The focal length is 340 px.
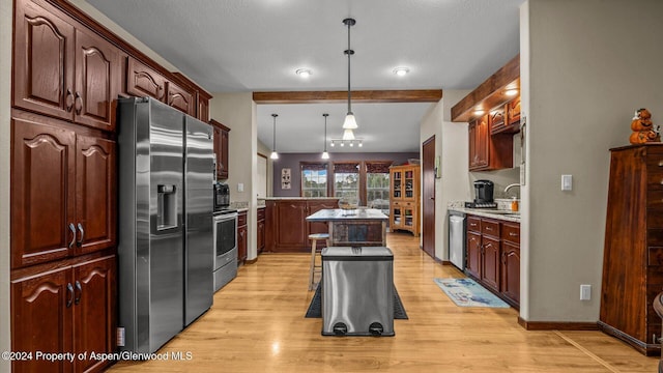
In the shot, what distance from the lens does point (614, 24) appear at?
264 cm

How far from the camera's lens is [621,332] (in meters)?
2.41

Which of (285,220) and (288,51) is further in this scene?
(285,220)

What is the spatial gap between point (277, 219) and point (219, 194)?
6.34 feet

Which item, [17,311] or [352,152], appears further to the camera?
[352,152]

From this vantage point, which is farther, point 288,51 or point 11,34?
point 288,51

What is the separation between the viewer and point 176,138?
8.02 ft

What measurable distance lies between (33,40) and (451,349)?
2940 mm

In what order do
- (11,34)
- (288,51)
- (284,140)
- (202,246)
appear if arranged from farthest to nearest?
(284,140) > (288,51) > (202,246) > (11,34)

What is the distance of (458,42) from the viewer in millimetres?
3391

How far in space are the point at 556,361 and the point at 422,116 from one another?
518cm

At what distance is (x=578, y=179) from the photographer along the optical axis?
8.64 feet

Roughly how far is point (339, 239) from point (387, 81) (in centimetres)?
244

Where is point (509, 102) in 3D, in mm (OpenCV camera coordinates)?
(2036, -968, 3846)

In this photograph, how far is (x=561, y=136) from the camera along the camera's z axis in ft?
8.70

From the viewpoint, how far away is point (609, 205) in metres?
2.57

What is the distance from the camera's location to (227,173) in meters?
5.07

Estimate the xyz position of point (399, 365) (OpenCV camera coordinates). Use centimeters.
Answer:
(43, 113, 212)

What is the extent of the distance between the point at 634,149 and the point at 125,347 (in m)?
3.66

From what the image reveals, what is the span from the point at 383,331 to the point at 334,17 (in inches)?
102

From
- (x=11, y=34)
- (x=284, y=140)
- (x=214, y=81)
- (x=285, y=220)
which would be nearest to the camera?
(x=11, y=34)

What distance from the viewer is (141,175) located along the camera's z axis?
2.10 m

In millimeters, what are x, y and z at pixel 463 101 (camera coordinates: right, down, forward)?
(1751, -1133, 4449)
